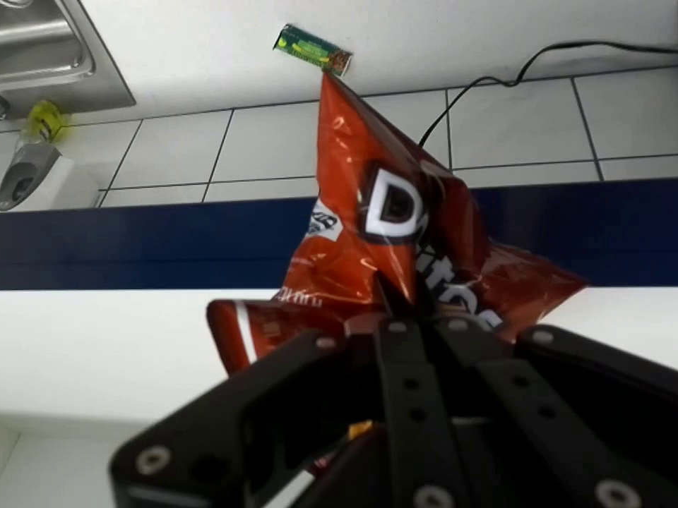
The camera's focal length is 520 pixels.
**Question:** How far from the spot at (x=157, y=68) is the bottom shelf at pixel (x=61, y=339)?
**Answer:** 28.7 in

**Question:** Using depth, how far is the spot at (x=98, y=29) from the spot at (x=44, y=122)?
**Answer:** 10.4 in

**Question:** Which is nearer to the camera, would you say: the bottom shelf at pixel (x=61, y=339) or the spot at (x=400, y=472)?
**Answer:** the spot at (x=400, y=472)

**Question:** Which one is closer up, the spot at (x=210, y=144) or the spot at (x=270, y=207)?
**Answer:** the spot at (x=270, y=207)

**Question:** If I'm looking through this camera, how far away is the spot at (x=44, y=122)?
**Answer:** 41.1 in

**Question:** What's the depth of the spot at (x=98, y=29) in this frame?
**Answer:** 35.6 in

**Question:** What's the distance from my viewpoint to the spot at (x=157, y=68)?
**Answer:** 37.5 in

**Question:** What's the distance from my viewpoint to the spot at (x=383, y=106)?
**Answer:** 36.4 in

